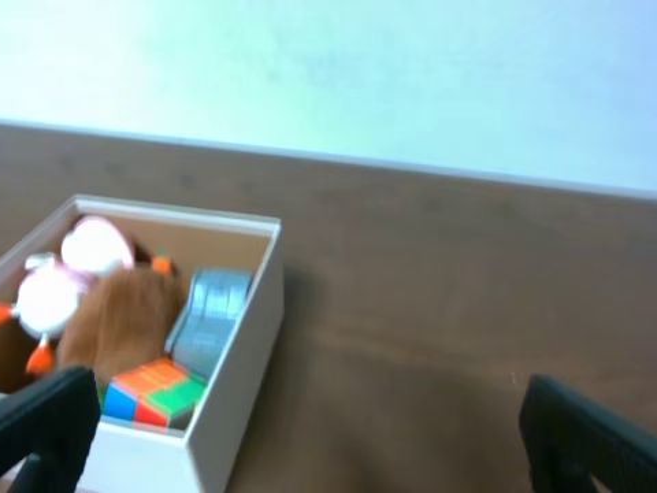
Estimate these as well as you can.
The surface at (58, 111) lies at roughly 0.690 metres from the camera.
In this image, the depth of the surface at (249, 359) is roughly 0.295 metres.
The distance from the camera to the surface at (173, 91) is 0.630 metres.
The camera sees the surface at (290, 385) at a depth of 0.349 metres.
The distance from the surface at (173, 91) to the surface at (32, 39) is 0.227 metres.
